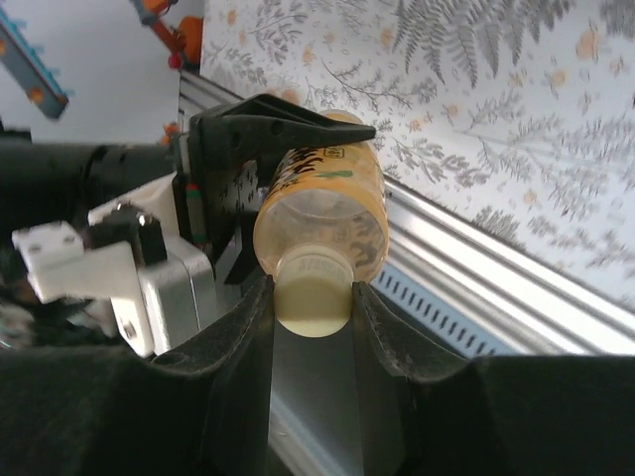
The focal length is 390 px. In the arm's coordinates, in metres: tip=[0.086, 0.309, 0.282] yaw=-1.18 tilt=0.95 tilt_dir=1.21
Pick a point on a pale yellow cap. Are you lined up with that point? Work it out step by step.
Pale yellow cap: at (314, 283)
Where the gripper would land if lowered vertically: (314, 286)
Gap right in the picture ≈ 0.008 m
Gap up in the picture ≈ 0.005 m
Picture right, in the arm's axes = (cos(yaw), sin(yaw)) = (cos(-1.18), sin(-1.18)) = (0.381, -0.925)
Picture up, in the arm's axes = (-sin(yaw), cos(yaw)) = (0.925, 0.381)
Move = gap right × picture right + gap up × picture up = 0.008 × (0.381, -0.925) + 0.005 × (0.925, 0.381) = (0.008, -0.005) m
New position = tip + move = (0.086, 0.309) + (0.008, -0.005) = (0.094, 0.304) m
Distance to move = √(0.008² + (-0.005)²) = 0.009 m
Lined up (within 0.02 m)? 0.009 < 0.02, so yes
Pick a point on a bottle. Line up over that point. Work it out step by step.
Bottle: at (320, 230)
Where the gripper would land if lowered vertically: (314, 286)
Gap right in the picture ≈ -0.020 m
Gap up in the picture ≈ 0.014 m
Picture right, in the arm's axes = (cos(yaw), sin(yaw)) = (cos(-1.18), sin(-1.18)) = (0.381, -0.925)
Picture up, in the arm's axes = (-sin(yaw), cos(yaw)) = (0.925, 0.381)
Move = gap right × picture right + gap up × picture up = -0.020 × (0.381, -0.925) + 0.014 × (0.925, 0.381) = (0.005, 0.024) m
New position = tip + move = (0.086, 0.309) + (0.005, 0.024) = (0.091, 0.333) m
Distance to move = √(0.005² + 0.024²) = 0.025 m
Lined up before the move (within 0.02 m)? 0.025 ≥ 0.02, so no
